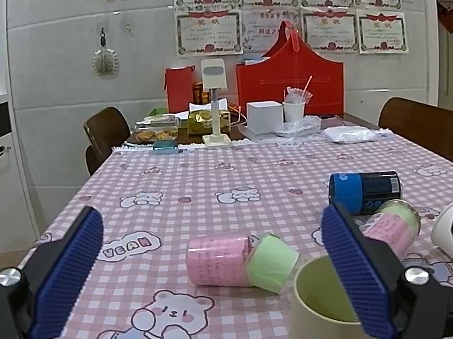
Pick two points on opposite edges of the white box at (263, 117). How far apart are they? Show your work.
Real size: about 11.4 cm
Opposite edges: (247, 118), (283, 116)
Size in the image = sqrt((283 - 247)^2 + (118 - 116)^2) = 36 px
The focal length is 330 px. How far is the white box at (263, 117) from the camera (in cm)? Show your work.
Depth = focal length * real size / size in the image = 330 * 11.4 / 36 = 104.5 cm
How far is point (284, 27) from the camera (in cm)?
128.9
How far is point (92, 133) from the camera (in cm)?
89.7
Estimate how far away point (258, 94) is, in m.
1.232
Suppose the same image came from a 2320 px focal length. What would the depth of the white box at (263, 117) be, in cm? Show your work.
Depth = focal length * real size / size in the image = 2320 * 11.4 / 36 = 734.7 cm
